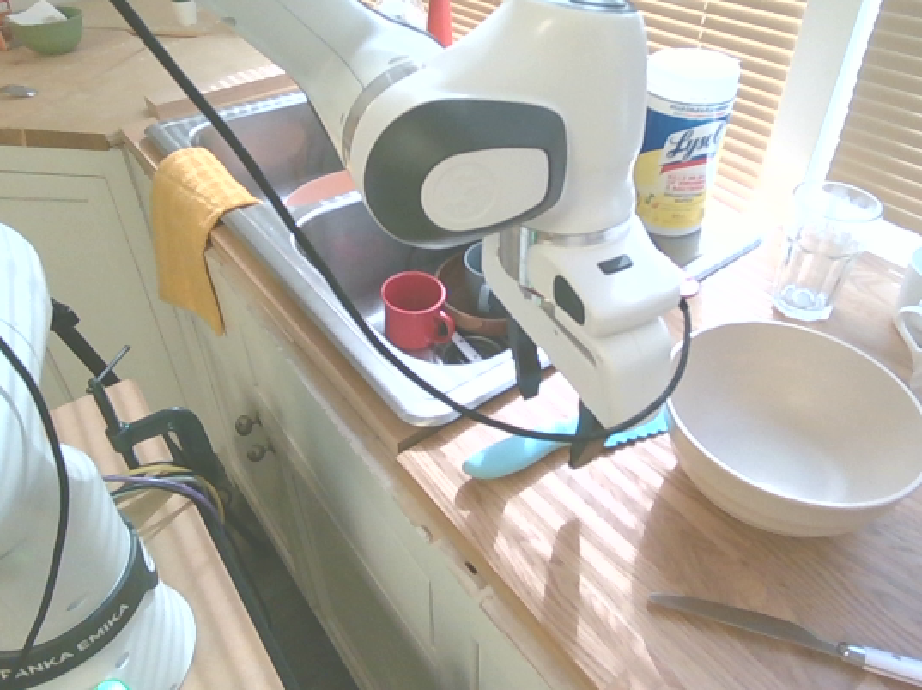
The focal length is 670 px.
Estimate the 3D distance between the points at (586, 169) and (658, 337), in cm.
11.1
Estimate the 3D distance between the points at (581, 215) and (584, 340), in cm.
8.7
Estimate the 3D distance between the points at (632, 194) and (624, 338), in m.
0.089
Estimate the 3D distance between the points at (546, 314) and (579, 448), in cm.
10.8
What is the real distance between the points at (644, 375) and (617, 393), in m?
0.020
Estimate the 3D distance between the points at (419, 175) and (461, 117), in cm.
3.4
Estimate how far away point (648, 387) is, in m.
0.412
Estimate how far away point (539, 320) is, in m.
0.486
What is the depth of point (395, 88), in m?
0.344
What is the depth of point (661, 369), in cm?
41.1
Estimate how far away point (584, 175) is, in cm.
38.0
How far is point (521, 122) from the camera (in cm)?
33.3
